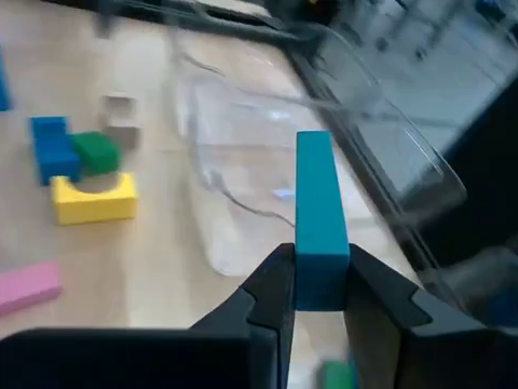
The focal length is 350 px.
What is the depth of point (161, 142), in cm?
39.4
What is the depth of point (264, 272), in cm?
8.3
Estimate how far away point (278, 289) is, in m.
0.075
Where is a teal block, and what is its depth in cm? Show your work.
Position in the image: (316, 205)
Edges: (296, 220), (344, 221)
Apparent size = √((344 - 296)² + (221 - 220)²) = 48 px
Actual size ≈ 1.4 cm
Depth = focal length × actual size / apparent size = 350 × 1.4 / 48 = 10.2 cm
